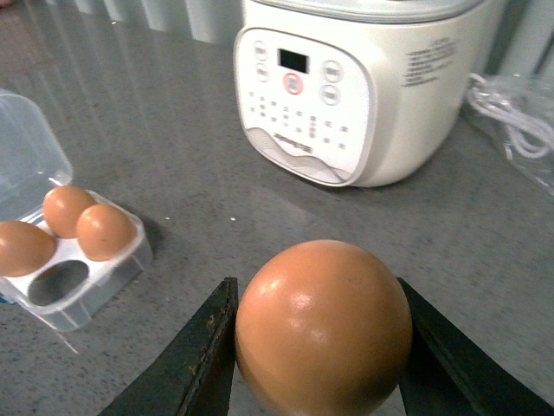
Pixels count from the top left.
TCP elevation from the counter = 15.0 centimetres.
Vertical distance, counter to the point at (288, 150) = 4.5 centimetres.
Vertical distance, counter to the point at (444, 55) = 14.1 centimetres.
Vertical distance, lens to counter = 23.6 centimetres.
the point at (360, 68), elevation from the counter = 13.9 centimetres.
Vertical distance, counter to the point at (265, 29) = 15.1 centimetres.
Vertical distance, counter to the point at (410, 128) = 8.5 centimetres.
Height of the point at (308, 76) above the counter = 12.3 centimetres.
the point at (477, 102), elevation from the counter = 2.4 centimetres.
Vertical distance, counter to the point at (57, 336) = 0.0 centimetres.
